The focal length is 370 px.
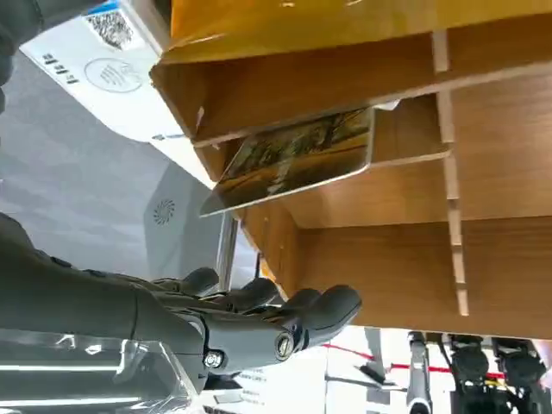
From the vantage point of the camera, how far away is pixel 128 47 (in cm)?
18.1

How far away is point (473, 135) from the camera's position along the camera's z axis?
0.174 m

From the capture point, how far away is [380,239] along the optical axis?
0.230 meters

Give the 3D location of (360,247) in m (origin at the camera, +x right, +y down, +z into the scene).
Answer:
(0.051, 0.025, 0.233)

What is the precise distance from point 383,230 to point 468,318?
6.4 cm

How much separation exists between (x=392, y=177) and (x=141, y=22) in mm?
146

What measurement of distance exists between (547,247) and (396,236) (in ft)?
0.234

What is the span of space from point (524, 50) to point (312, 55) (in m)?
0.071

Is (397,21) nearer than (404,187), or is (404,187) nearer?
(397,21)

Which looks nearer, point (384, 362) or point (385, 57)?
point (385, 57)

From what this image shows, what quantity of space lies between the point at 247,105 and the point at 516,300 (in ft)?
0.526

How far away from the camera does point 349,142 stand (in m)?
0.109

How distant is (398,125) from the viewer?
0.146 metres

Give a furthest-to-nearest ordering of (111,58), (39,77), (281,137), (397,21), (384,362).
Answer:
(384,362) > (39,77) > (111,58) > (281,137) > (397,21)

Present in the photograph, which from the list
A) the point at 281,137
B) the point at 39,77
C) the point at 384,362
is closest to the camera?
the point at 281,137

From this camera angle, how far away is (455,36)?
12.1cm

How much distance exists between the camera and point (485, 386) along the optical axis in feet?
5.247

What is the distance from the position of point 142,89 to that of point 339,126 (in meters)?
0.135

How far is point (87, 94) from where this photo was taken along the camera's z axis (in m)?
0.214

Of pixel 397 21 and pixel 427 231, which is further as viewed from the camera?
pixel 427 231

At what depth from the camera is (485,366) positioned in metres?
1.525

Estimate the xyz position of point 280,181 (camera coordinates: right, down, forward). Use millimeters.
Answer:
(1, -7, 109)

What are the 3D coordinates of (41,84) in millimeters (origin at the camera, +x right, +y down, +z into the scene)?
(-925, -486, 1399)
